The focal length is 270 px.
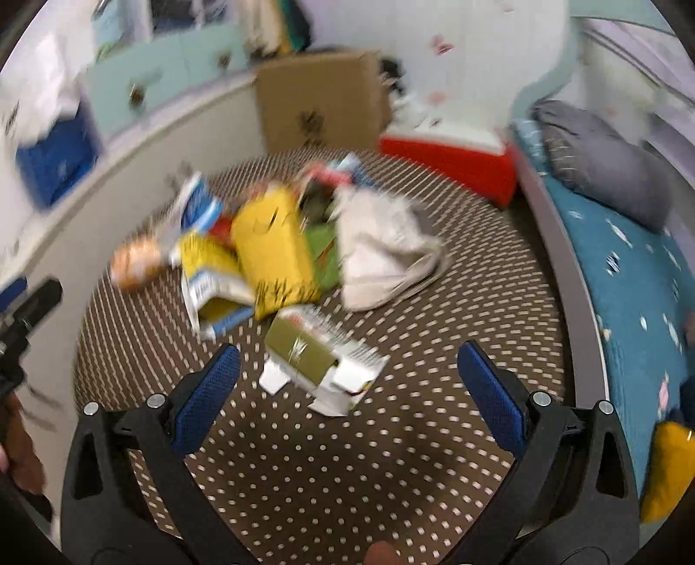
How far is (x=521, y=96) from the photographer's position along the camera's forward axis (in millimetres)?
1086

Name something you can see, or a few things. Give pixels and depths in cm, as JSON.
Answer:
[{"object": "red box", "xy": [456, 160], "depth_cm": 124.0}, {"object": "olive-and-white box", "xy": [316, 356], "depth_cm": 15.8}, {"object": "yellow bag", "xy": [273, 252], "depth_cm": 19.0}]

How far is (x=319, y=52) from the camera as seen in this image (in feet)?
3.110

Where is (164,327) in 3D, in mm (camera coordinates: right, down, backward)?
(-183, 59, -214)

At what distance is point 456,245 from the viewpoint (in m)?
0.267

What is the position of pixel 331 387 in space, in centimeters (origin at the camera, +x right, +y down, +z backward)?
(-1.1, 7.3, -15.3)

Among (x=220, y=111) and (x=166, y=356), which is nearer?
(x=166, y=356)

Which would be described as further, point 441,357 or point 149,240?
point 149,240

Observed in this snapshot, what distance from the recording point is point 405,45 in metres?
1.095

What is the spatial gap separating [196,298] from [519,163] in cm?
155.4

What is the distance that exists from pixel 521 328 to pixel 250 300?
9.46 inches

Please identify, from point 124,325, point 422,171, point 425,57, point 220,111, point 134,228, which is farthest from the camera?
point 425,57

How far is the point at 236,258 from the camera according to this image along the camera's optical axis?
25.7 centimetres

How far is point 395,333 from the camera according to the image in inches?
8.13

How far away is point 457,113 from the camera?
4.377 ft

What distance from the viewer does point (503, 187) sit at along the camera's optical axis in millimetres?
1258

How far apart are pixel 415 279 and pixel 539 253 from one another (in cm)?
135.1

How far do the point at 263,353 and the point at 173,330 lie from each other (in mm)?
101
